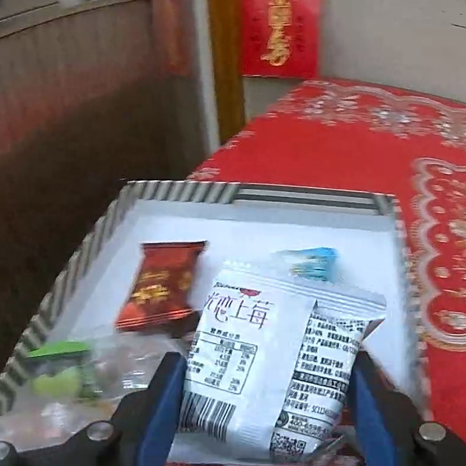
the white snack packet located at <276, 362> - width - 5 cm
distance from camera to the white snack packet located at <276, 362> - 11 cm
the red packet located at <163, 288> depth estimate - 22 cm
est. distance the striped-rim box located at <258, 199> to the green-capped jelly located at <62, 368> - 19 cm
